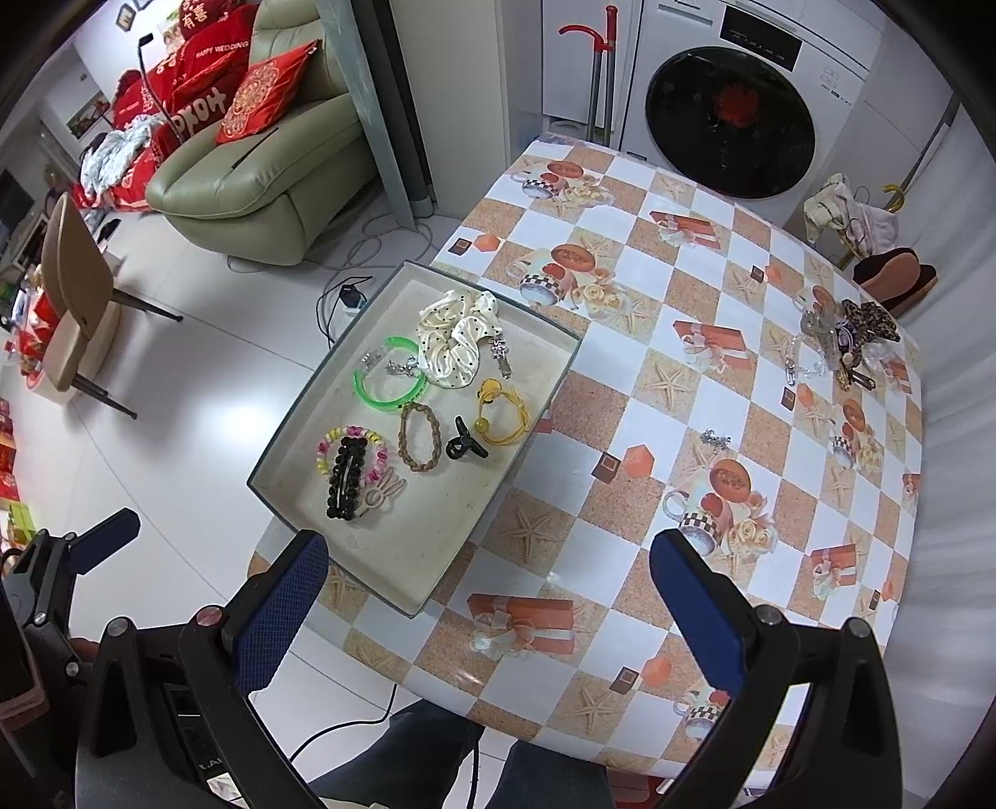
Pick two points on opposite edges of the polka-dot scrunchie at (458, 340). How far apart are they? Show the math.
Real size ~ 8.9 cm
Opposite edges: (459, 295), (459, 388)
Apparent size = 388 - 295 = 93 px
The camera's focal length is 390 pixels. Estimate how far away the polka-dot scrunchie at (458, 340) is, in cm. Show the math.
Distance from the camera = focal length * real size / apparent size = 390 * 8.9 / 93 = 37.3 cm
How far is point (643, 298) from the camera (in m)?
0.391
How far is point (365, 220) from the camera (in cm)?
118.5
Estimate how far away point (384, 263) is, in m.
1.120
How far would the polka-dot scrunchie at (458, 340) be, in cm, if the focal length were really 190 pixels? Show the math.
Distance from the camera = focal length * real size / apparent size = 190 * 8.9 / 93 = 18.2 cm
